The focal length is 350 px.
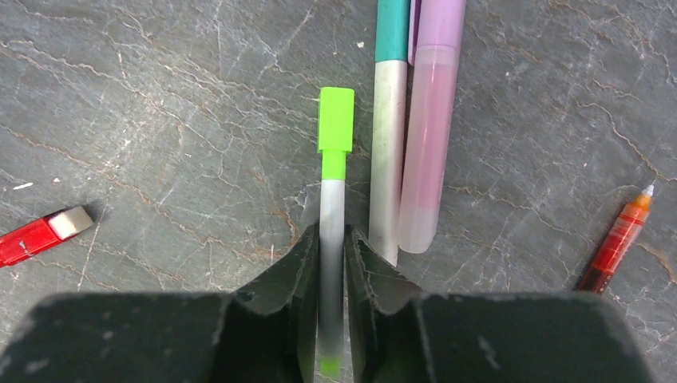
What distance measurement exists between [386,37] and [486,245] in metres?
0.10

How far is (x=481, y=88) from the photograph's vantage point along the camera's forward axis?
0.15 m

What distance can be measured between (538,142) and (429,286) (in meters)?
0.08

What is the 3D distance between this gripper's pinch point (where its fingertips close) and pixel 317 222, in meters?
0.009

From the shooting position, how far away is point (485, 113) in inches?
5.84

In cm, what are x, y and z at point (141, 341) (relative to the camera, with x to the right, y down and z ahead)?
(-1.8, 1.4, 3.2)

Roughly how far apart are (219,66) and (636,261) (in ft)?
0.72

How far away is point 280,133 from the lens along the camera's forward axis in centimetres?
14.2

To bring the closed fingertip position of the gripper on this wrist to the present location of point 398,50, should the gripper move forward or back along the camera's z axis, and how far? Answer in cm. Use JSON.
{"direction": "back", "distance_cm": 2.1}

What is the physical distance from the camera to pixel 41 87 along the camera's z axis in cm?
13.0

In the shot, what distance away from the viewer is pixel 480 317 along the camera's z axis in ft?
0.11

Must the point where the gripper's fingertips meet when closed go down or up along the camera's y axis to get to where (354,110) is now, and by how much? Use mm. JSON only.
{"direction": "up", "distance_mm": 51}

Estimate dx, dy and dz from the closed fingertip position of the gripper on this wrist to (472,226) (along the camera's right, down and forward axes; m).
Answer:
(0.065, -0.001, 0.011)

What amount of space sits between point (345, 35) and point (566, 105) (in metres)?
0.10

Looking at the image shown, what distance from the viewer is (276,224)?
0.497 feet

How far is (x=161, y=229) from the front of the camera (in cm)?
14.8

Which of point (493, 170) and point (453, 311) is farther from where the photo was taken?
point (493, 170)

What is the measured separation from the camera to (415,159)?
0.435 feet

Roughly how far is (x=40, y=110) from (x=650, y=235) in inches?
10.98

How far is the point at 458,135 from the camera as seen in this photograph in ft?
0.49

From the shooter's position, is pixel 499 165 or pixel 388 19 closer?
pixel 388 19

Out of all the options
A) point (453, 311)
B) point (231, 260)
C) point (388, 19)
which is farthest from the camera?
point (231, 260)

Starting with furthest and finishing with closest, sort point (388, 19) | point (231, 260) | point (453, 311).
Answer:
point (231, 260), point (388, 19), point (453, 311)

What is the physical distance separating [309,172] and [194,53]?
64mm

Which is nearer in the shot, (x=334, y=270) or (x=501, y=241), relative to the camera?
(x=334, y=270)

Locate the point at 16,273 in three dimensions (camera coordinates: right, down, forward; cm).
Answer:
(-13.7, 3.4, 14.6)

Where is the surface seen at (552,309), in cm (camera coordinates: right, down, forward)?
(2.1, 1.2, 3.4)
